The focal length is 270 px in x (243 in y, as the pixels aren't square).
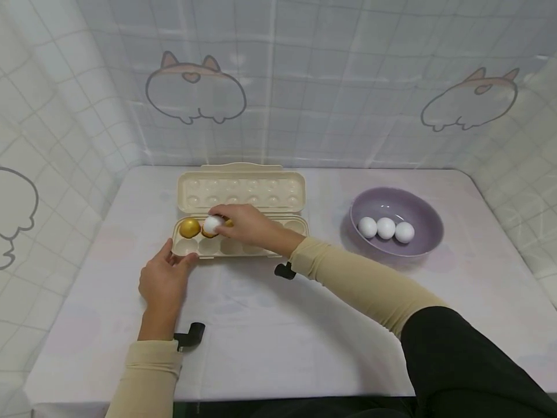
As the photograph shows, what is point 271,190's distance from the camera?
65.8cm

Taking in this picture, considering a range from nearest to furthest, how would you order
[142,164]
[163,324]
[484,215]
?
[163,324]
[484,215]
[142,164]

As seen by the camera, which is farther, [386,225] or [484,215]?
[484,215]

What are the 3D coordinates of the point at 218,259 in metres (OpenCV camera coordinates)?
(-0.131, 0.122, 0.588)

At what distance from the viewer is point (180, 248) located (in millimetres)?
582

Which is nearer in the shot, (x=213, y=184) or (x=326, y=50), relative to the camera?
(x=326, y=50)

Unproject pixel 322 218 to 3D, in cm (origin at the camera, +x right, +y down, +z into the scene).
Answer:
(11.2, 2.7, 69.3)

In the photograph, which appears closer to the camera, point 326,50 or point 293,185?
point 326,50

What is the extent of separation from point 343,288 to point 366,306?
0.134 ft

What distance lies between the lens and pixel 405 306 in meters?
0.351

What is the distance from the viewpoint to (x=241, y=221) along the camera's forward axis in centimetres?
47.1

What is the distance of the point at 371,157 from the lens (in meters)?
0.769

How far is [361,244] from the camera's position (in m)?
0.634

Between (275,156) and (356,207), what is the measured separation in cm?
26.9

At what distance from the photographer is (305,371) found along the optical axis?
0.485 metres

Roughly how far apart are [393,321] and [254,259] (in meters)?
0.312

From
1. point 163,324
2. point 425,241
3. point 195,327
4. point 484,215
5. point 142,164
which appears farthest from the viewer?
point 142,164

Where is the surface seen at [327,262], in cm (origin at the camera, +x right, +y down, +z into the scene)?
(7.5, 9.1, 41.0)

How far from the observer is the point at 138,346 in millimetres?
417

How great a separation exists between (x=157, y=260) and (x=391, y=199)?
0.526 m

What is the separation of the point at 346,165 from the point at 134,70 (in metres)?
0.572

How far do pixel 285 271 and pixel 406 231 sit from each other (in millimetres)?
314

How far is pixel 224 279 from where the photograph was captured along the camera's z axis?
57.3 centimetres
